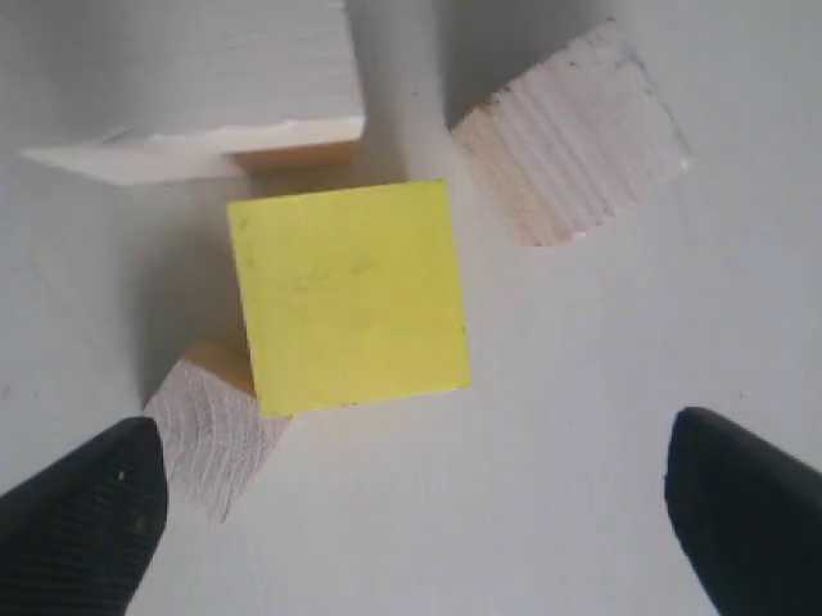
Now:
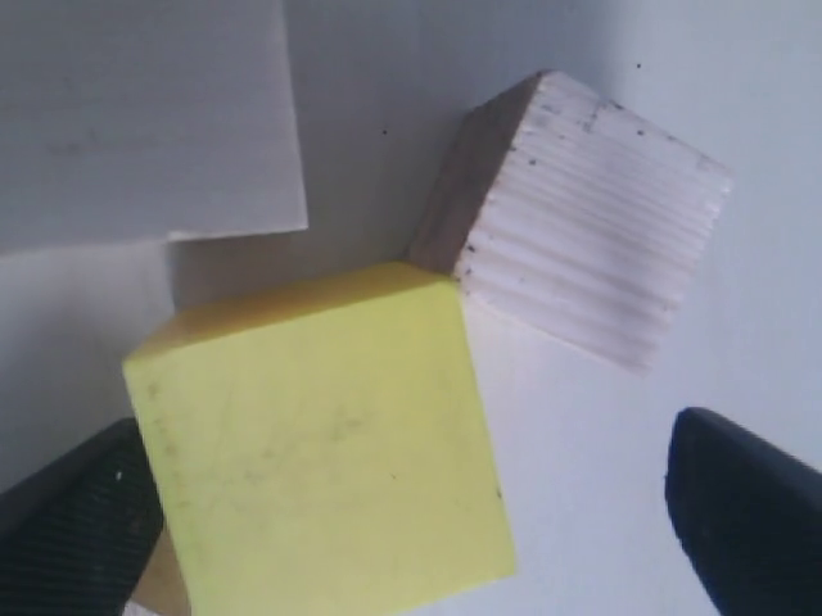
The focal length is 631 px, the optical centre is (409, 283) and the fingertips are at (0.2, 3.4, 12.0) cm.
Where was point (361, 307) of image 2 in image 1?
[380, 186]
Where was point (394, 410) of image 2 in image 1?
[398, 256]
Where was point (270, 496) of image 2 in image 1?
[310, 303]
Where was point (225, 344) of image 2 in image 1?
[290, 201]
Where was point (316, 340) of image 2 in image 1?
[348, 207]
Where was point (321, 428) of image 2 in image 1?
[346, 265]
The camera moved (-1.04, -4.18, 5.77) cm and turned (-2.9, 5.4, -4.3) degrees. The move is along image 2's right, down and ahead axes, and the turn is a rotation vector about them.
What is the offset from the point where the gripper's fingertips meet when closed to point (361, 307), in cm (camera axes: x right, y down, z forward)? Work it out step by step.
In image 1: (380, 186)
Lens distortion: small
Without the rotation = (380, 186) rotated by (2.9, -5.4, 4.3) degrees = (328, 148)
Disparity in y = 148 - 307 = -159 px
Pixels from centre = 148 - 283 = -135 px
Depth = (focal length * move down - pixels from centre * move ahead) / disparity = (631 * (-4.18) - (-135) * 5.77) / (-159) = (-2637.58 - (-778.95)) / (-159) = -1858.63 / (-159) = 11.7 cm
Right of the camera = (x - centre x) * depth / focal length = (361 - 409) * 11.7 / 631 = -0.9 cm
Down from the camera = (y - centre y) * depth / focal length = (307 - 283) * 11.7 / 631 = 0.4 cm
From the fingertips = (right, down, depth) - fingertips = (-0.9, 0.4, 11.7) - (0.2, 3.4, 12.0) = (-1.1, -3.0, -0.3) cm
Is that point where the fingertips would close? no
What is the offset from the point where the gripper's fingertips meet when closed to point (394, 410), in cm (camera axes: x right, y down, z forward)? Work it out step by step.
In image 1: (398, 256)
Lens distortion: small
Without the rotation = (398, 256) rotated by (2.9, -5.4, 4.3) degrees = (341, 221)
Disparity in y = 221 - 410 = -189 px
Pixels from centre = 221 - 283 = -62 px
Depth = (focal length * move down - pixels from centre * move ahead) / disparity = (631 * (-4.18) - (-62) * 5.77) / (-189) = (-2637.58 - (-357.74)) / (-189) = -2279.84 / (-189) = 12.1 cm
Right of the camera = (x - centre x) * depth / focal length = (394 - 409) * 12.1 / 631 = -0.3 cm
Down from the camera = (y - centre y) * depth / focal length = (410 - 283) * 12.1 / 631 = 2.4 cm
From the fingertips = (right, down, depth) - fingertips = (-0.3, 2.4, 12.1) - (0.2, 3.4, 12.0) = (-0.5, -1.0, 0.1) cm
Is that point where the fingertips would close? yes
